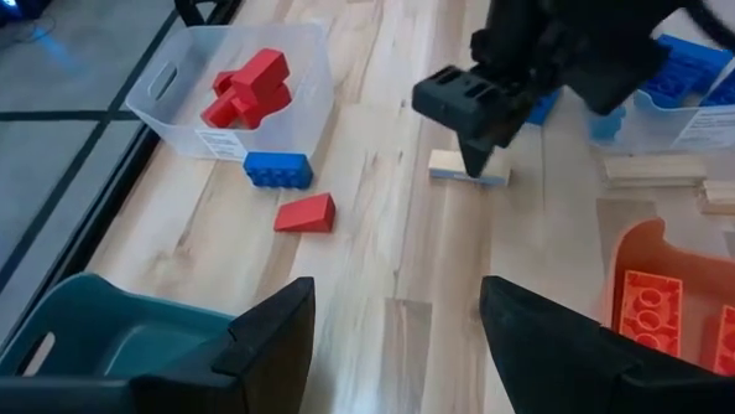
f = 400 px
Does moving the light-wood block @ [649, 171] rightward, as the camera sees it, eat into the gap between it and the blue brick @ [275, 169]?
no
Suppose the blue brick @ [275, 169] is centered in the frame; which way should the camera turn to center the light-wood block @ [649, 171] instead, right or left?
right
